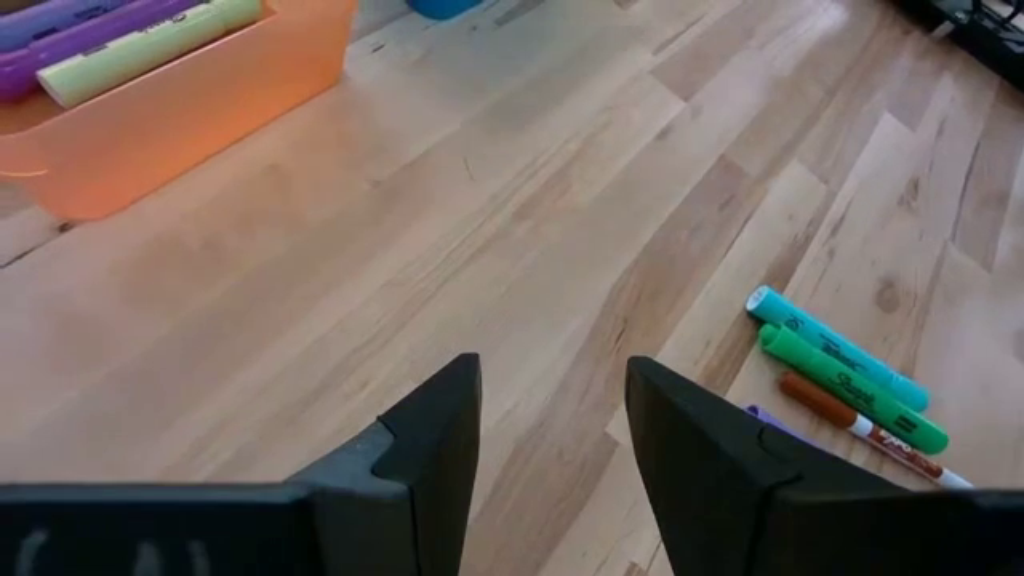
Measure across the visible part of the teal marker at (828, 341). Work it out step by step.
Real size ≈ 12.2 cm
Endpoints: (750, 295), (928, 400)
Size in the image = √((928 − 750)² + (400 − 295)²) = 207 px
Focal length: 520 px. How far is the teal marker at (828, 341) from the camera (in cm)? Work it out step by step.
Distance from the camera = focal length × real size ÷ size in the image = 520 × 12.2 ÷ 207 = 30.6 cm
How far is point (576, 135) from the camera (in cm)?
34.6
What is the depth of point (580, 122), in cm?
35.2
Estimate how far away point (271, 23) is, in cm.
23.4
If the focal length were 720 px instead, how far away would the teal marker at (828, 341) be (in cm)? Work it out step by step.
Distance from the camera = focal length × real size ÷ size in the image = 720 × 12.2 ÷ 207 = 42.4 cm
